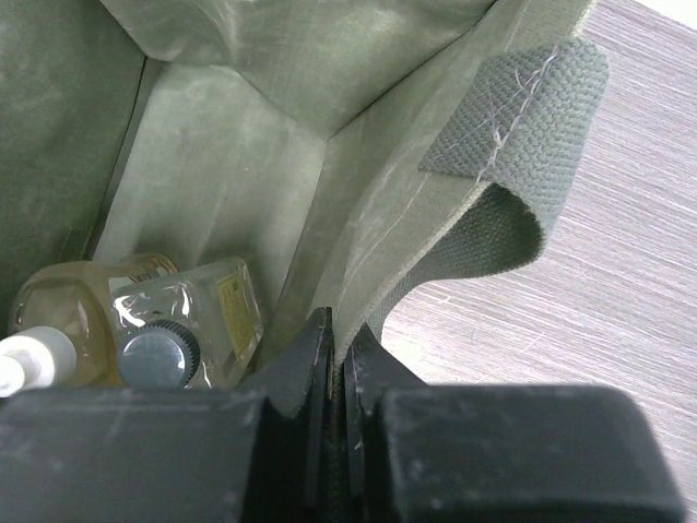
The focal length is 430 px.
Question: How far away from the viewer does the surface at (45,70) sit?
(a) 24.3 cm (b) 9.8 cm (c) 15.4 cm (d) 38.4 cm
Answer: (a) 24.3 cm

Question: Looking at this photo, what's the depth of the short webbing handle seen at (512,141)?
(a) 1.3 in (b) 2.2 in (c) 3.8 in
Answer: (c) 3.8 in

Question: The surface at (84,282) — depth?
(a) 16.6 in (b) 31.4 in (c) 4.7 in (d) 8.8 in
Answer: (d) 8.8 in

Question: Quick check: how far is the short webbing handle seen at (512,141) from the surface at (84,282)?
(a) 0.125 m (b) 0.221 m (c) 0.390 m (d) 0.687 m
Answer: (b) 0.221 m

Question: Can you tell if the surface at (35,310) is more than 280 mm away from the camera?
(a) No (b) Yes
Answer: (a) No

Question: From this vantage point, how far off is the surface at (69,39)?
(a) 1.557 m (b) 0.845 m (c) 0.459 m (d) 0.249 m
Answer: (d) 0.249 m

